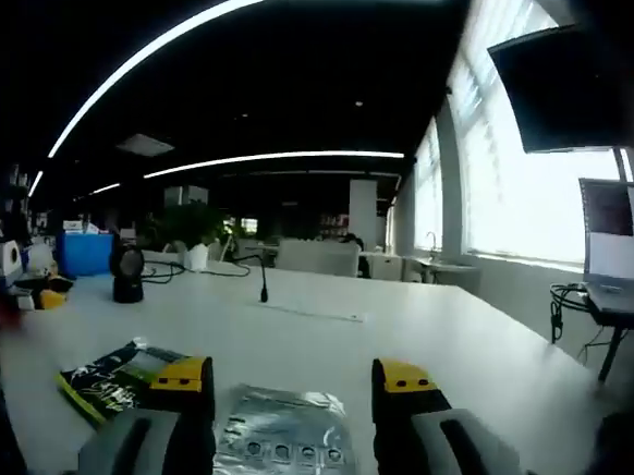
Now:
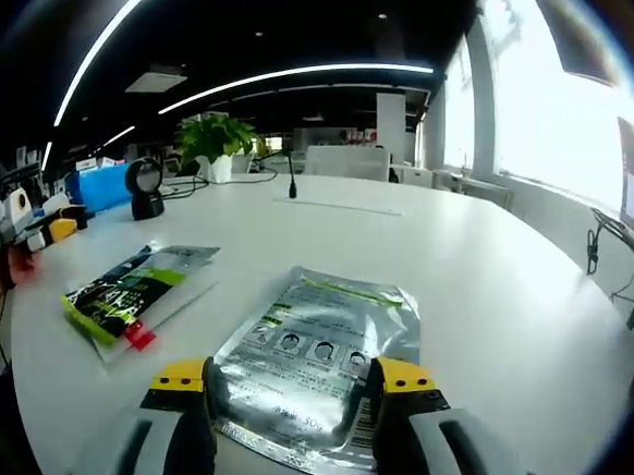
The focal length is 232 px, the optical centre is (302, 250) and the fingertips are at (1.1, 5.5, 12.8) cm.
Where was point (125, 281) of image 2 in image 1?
[117, 376]
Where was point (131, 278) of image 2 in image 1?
[122, 374]
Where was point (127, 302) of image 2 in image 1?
[125, 399]
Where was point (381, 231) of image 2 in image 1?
[347, 340]
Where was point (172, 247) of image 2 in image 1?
[156, 350]
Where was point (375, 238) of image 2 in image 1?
[337, 349]
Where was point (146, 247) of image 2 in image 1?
[131, 342]
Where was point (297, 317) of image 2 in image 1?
[253, 428]
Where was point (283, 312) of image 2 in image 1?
[240, 425]
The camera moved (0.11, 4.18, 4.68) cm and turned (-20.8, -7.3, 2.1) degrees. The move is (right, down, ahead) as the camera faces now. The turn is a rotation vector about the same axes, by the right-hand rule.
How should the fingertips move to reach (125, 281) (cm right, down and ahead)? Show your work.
In image 1: (117, 376)
Lens distortion: too large to triangulate
Depth ≈ 17.0 cm
Right of the camera ≈ -16.6 cm
Down from the camera ≈ 2.9 cm
From the fingertips = (right, down, depth) - fingertips = (-16.6, 2.9, 17.0) - (1.1, 5.5, 12.8) = (-17.7, -2.6, 4.2) cm
Between the fingers? no
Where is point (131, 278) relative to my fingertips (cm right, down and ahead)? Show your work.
In image 1: (122, 374)
Lens distortion: too large to triangulate
Depth ≈ 17.6 cm
Right of the camera ≈ -16.3 cm
Down from the camera ≈ 2.7 cm
From the fingertips = (right, down, depth) - fingertips = (-16.3, 2.7, 17.6) - (1.1, 5.5, 12.8) = (-17.4, -2.8, 4.8) cm
Between the fingers? no
